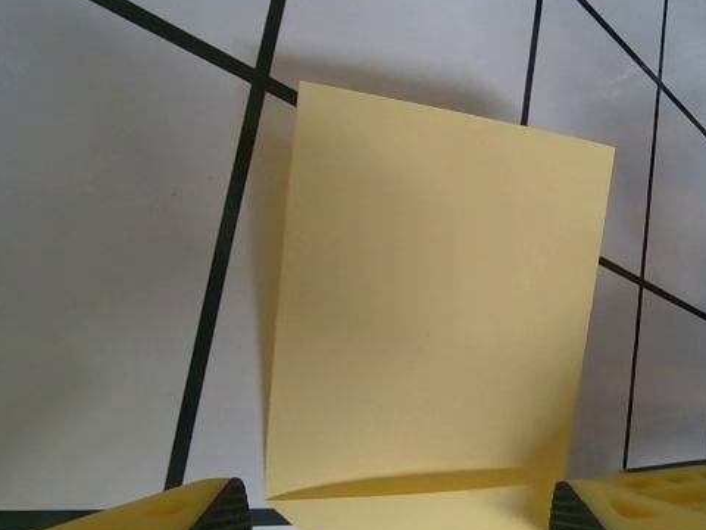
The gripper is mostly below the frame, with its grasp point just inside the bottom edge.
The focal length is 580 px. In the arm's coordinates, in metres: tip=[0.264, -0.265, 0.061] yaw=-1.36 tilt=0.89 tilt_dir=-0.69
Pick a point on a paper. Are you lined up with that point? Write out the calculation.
Paper: pixel (444, 230)
Going straight down, the gripper lands at: (238, 451)
Offset right in the image ≈ 0.044 m
Offset up in the image ≈ 0.052 m
Image right, in the arm's axes = (cos(yaw), sin(yaw)) = (cos(-1.36), sin(-1.36)) = (0.209, -0.978)
Image up, in the arm's axes = (-sin(yaw), cos(yaw)) = (0.978, 0.209)
Move = offset right × image right + offset up × image up = 0.044 × (0.209, -0.978) + 0.052 × (0.978, 0.209) = (0.060, -0.032) m
Goal = tip + move = (0.264, -0.265) + (0.060, -0.032) = (0.324, -0.297) m
Distance to move = √(0.060² + (-0.032)²) = 0.068 m
Lined up (within 0.02 m)? 0.068 ≥ 0.02, so no
